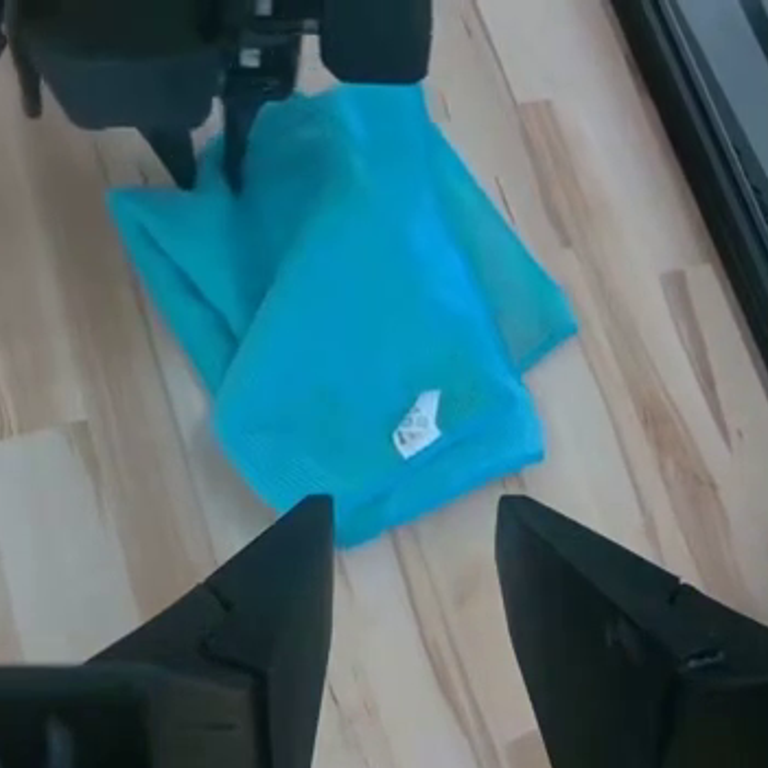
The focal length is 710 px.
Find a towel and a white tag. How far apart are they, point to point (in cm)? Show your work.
Towel: at (351, 307), depth ≈ 32.1 cm
White tag: at (416, 427), depth ≈ 31.7 cm
Offset in the image plane ≈ 6.1 cm
Depth offset = 32.1 - 31.7 = 0.4 cm
Distance = √(offset in the image plane² + depth offset²) = √(6.1² + 0.4²) = 6.1 cm
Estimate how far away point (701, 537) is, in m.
0.36
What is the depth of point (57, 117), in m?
0.33
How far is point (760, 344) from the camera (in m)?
0.40
